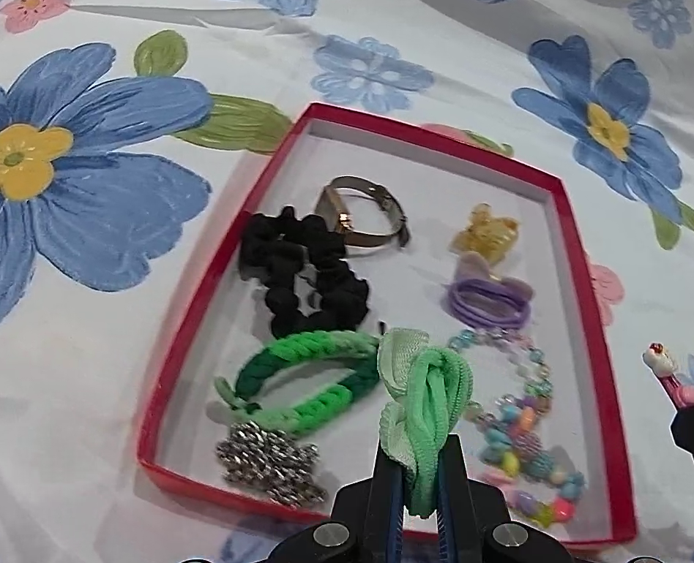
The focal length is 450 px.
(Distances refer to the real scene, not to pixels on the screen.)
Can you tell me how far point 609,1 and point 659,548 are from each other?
59.8 cm

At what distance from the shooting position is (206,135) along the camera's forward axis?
0.290 metres

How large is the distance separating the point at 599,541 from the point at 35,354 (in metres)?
0.263

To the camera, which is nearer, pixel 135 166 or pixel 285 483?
pixel 285 483

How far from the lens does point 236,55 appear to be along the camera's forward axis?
35.7 cm

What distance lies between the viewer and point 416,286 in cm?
26.0

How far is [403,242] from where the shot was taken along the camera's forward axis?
0.911 feet

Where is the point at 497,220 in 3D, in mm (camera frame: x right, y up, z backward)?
(97, 42, -283)

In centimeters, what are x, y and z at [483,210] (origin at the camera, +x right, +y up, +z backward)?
(8.7, 4.7, -27.9)

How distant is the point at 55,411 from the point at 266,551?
0.106 metres

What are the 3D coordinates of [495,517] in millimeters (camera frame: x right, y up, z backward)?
(29, -48, -78)

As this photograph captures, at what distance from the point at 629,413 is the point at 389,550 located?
9.23 inches

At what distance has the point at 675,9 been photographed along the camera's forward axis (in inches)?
16.40

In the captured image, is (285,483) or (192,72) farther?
(192,72)

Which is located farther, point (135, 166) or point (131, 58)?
point (131, 58)

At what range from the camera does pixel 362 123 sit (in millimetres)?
339

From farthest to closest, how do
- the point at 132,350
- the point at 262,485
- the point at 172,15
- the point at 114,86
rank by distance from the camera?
1. the point at 172,15
2. the point at 114,86
3. the point at 132,350
4. the point at 262,485

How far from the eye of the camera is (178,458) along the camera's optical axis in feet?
0.527

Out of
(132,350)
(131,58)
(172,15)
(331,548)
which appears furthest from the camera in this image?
(172,15)

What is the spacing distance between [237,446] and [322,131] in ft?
0.809

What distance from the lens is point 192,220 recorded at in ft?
0.804

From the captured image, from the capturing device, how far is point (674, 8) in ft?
1.362

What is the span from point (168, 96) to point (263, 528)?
0.295 meters
